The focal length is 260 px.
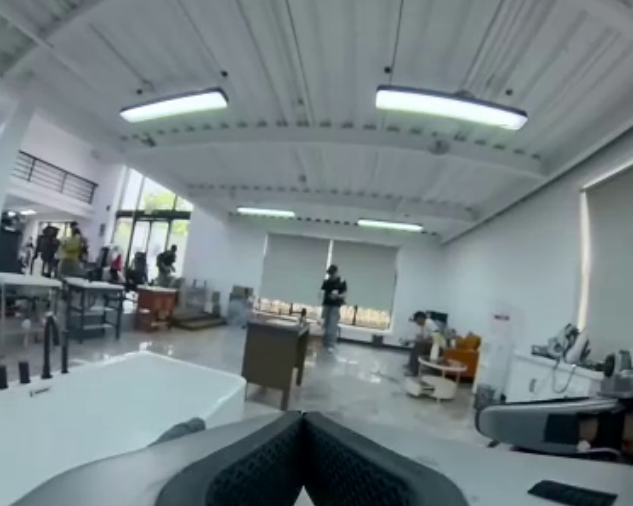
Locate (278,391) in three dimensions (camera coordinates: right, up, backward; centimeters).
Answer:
(-39.3, -144.3, -242.9)

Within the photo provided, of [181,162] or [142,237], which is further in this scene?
[142,237]

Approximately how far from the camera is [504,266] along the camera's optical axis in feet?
11.328

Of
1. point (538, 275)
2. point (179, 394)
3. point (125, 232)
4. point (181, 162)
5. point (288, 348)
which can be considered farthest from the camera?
point (125, 232)

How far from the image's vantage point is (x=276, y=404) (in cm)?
210.6

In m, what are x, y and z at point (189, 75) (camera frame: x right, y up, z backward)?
(-1.161, 1.719, -2.072)

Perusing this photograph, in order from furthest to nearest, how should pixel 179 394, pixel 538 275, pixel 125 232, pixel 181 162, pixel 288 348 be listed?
pixel 125 232 → pixel 181 162 → pixel 538 275 → pixel 288 348 → pixel 179 394

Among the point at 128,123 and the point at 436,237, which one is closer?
the point at 128,123

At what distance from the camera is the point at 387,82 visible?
80.57 inches

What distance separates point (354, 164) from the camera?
3.571 meters

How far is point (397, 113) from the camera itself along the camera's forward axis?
2413 millimetres

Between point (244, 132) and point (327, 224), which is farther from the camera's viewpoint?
point (327, 224)

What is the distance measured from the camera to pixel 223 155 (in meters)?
3.659

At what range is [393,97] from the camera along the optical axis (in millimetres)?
1775

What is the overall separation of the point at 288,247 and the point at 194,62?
12.189 ft

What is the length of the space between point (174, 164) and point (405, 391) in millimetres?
4959

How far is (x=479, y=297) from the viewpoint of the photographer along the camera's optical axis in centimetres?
400.7

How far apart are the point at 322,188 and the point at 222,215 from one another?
221.8cm

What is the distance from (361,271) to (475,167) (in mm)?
2895

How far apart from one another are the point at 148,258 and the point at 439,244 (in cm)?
619.1

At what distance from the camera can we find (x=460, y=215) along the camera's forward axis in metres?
4.290

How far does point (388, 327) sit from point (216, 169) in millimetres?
4414

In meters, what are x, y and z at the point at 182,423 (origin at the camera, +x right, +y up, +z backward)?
(-0.438, -0.553, -0.667)
